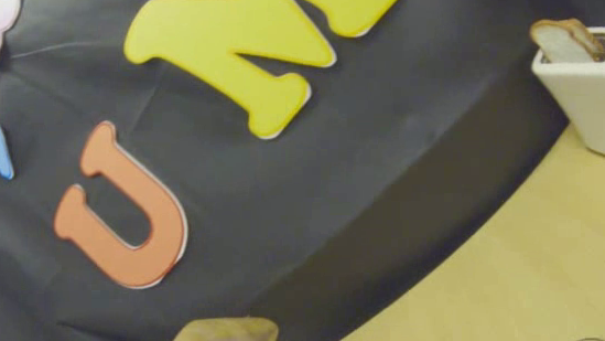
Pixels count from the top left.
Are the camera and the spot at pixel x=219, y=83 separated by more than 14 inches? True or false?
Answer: true
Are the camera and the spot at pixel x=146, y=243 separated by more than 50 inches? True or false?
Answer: false
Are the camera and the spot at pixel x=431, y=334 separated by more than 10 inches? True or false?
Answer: true
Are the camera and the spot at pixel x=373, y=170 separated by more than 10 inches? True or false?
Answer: true
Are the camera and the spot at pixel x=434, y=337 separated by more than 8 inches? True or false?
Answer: true
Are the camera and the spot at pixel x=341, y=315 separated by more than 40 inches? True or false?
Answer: false
